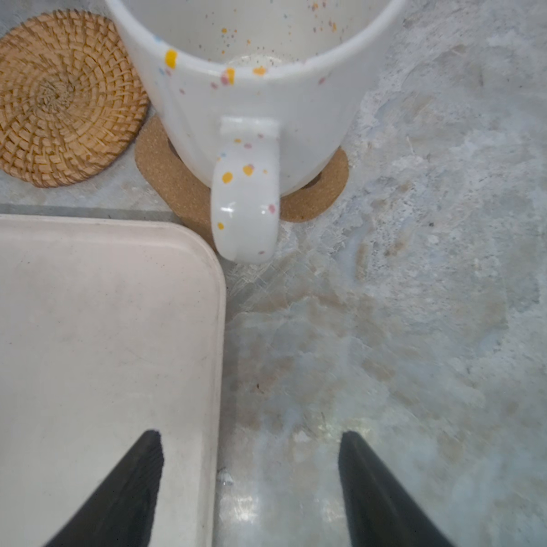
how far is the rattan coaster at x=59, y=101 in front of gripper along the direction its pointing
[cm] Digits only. 14.4
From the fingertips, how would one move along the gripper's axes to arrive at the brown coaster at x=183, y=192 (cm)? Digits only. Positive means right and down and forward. [-3.4, -4.8, 10.9]
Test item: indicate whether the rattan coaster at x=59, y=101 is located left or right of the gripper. left
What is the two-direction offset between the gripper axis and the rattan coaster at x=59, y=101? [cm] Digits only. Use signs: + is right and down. [-10.9, -9.1]
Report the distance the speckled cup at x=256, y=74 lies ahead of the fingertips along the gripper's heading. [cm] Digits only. 2.4
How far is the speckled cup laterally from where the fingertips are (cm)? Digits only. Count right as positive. 0.3
